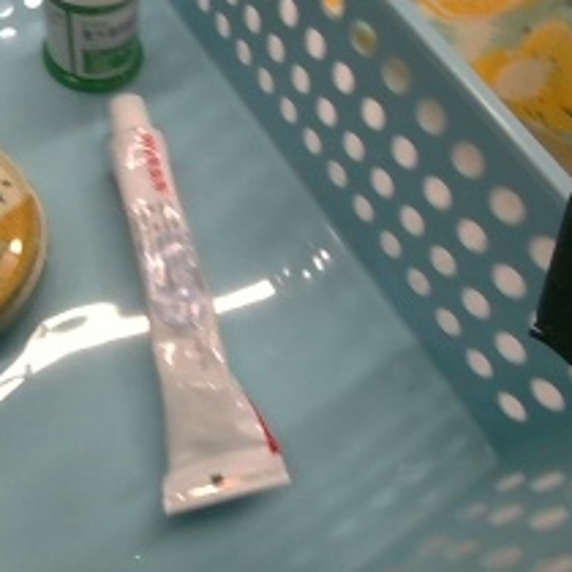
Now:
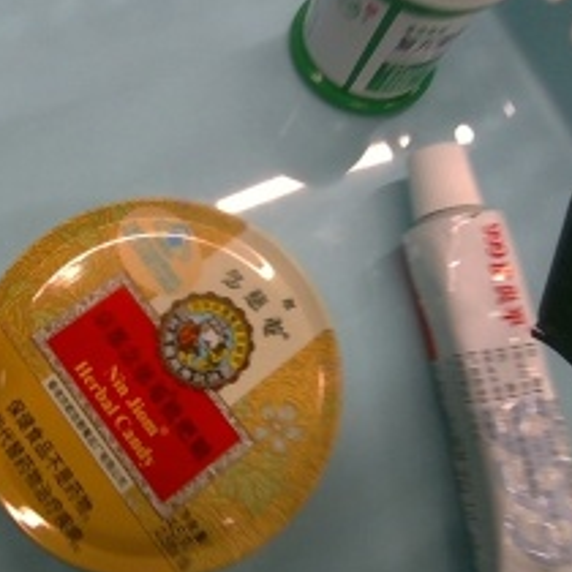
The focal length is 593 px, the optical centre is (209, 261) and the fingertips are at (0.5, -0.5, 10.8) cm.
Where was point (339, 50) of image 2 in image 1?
[59, 49]
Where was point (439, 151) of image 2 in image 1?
[124, 99]
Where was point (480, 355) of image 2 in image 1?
[138, 209]
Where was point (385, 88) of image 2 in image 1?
[96, 70]
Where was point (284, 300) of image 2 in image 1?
[3, 181]
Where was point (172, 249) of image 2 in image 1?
out of view
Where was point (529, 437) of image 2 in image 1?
[168, 253]
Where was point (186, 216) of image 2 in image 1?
out of view
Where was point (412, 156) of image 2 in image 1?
[109, 106]
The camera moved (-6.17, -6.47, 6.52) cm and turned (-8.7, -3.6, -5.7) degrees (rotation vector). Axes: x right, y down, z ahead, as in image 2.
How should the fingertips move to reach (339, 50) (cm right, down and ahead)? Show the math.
In image 1: (59, 49)
Lens distortion: small
Corrected for the turn = (59, 49) rotated by (8.7, 3.6, 5.7) degrees = (116, -69)
Parallax in x = 116 - 339 = -223 px
Pixels from centre = 116 - 209 = -93 px
Depth = (focal length × move right - pixels from centre × move ahead) / parallax = (593 × (-6.17) - (-93) × 6.52) / (-223) = (-3658.81 - (-606.36)) / (-223) = -3052.45 / (-223) = 13.7 cm
Right of the camera = (x - centre x) × depth / focal length = (339 - 209) × 13.7 / 593 = 3.0 cm
Down from the camera = (y - centre y) × depth / focal length = (50 - 261) × 13.7 / 593 = -4.9 cm
Offset = (right, down, depth) - fingertips = (3.0, -4.9, 13.7) - (0.5, -0.5, 10.8) = (2.5, -4.4, 2.9) cm
Between the fingers? no
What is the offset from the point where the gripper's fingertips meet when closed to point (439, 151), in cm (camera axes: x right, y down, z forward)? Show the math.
In image 1: (124, 99)
Lens distortion: small
Corrected for the turn = (124, 99) rotated by (8.7, 3.6, 5.7) degrees = (180, -8)
Parallax in x = 180 - 439 = -259 px
Pixels from centre = 180 - 209 = -29 px
Depth = (focal length × move right - pixels from centre × move ahead) / parallax = (593 × (-6.17) - (-29) × 6.52) / (-259) = (-3658.81 - (-189.08)) / (-259) = -3469.73 / (-259) = 13.4 cm
Right of the camera = (x - centre x) × depth / focal length = (439 - 209) × 13.4 / 593 = 5.2 cm
Down from the camera = (y - centre y) × depth / focal length = (151 - 261) × 13.4 / 593 = -2.5 cm
Offset = (right, down, depth) - fingertips = (5.2, -2.5, 13.4) - (0.5, -0.5, 10.8) = (4.7, -2.0, 2.6) cm
Between the fingers? no
